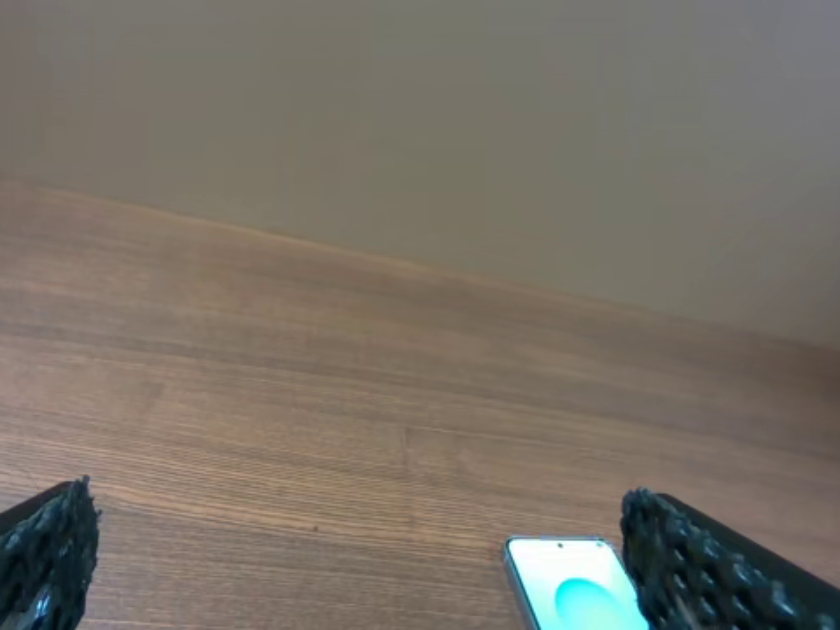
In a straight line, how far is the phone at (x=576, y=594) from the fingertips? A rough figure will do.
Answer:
25 cm
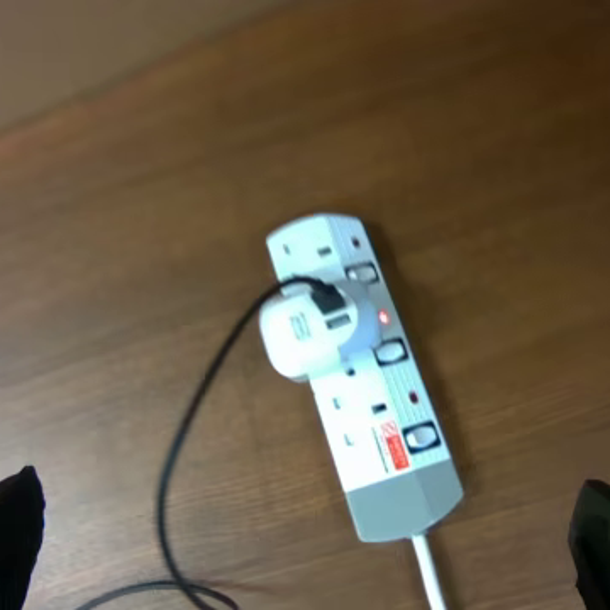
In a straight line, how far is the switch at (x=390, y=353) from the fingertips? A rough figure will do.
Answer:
25 cm
